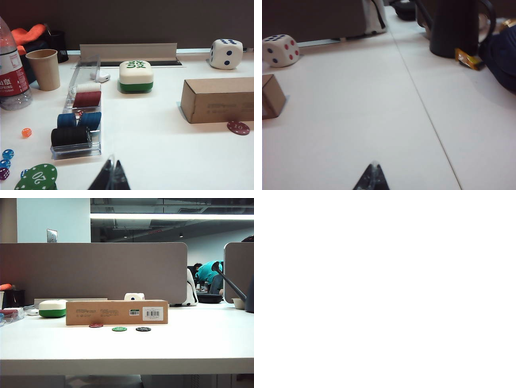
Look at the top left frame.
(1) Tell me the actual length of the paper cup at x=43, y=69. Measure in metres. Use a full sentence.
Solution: Judging from the image, the paper cup at x=43, y=69 is about 0.111 m long.
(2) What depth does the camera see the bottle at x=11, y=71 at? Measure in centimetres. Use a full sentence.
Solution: The estimated depth of the bottle at x=11, y=71 from the camera is 36.4 cm.
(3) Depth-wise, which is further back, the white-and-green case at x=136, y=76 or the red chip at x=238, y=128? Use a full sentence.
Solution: Between the white-and-green case at x=136, y=76 and the red chip at x=238, y=128, the one lying at greater depth is the white-and-green case.
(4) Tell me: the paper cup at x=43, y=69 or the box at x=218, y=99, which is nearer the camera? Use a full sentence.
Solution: Weighing the paper cup at x=43, y=69 against the box at x=218, y=99 for camera distance, the nearer is the box.
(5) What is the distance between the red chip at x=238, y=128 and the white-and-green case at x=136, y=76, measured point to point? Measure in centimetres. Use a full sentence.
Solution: The red chip at x=238, y=128 and the white-and-green case at x=136, y=76 are 23.5 cm apart.
